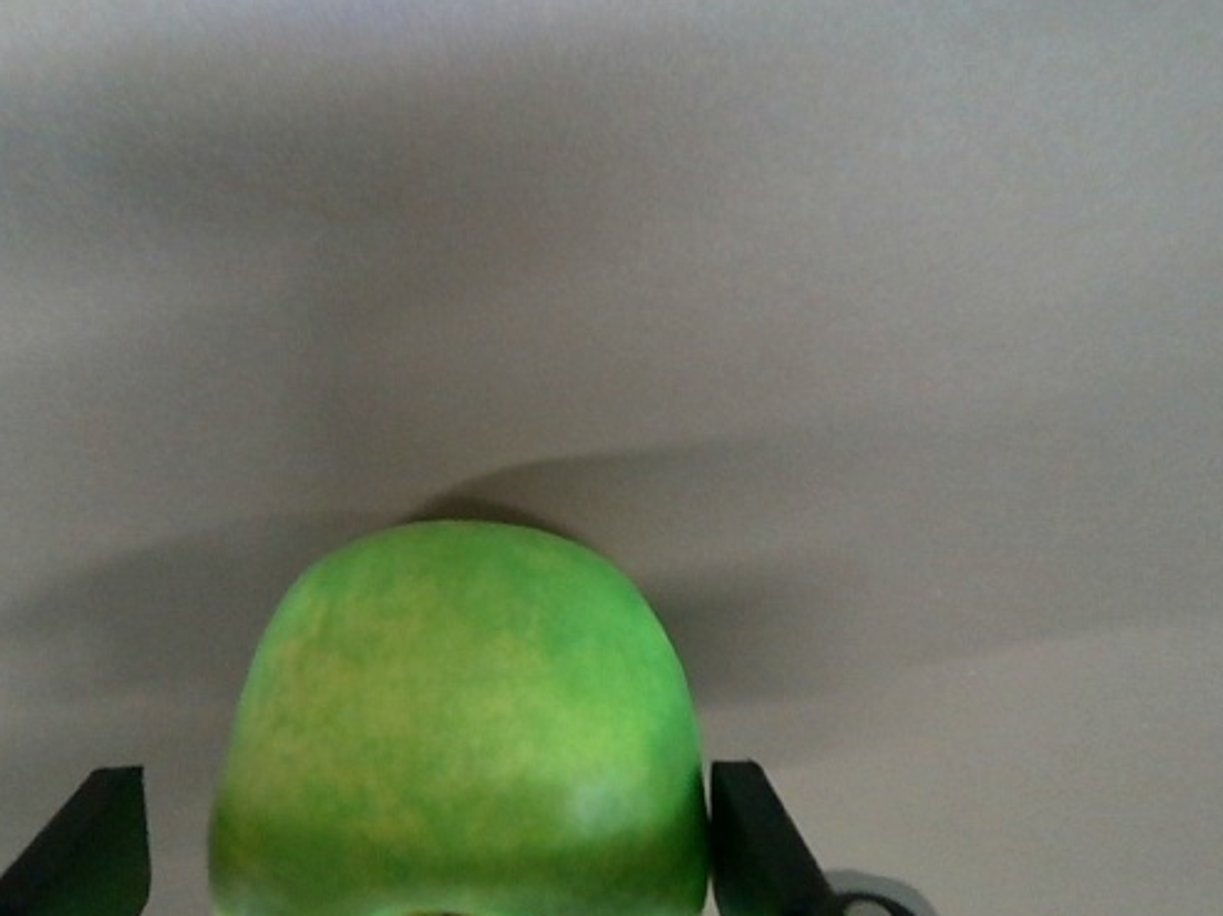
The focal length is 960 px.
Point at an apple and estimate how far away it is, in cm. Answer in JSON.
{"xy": [462, 812], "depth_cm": 12.2}
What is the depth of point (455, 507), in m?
0.174
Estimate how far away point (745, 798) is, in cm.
13.4
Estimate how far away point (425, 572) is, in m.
0.141
